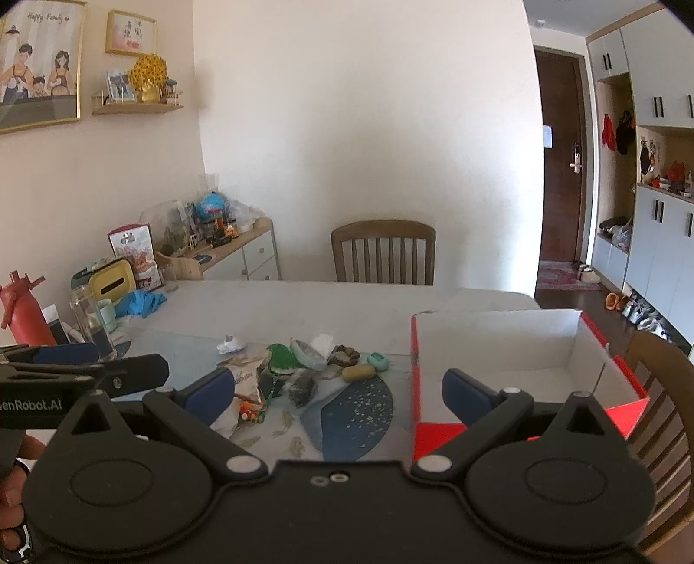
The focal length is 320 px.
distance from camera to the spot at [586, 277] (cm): 225.5
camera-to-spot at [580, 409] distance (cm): 6.8
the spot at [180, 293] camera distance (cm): 90.6
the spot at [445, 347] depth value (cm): 45.7
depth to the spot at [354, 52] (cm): 109.3
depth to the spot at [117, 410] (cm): 6.6
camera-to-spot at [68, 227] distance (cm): 77.0
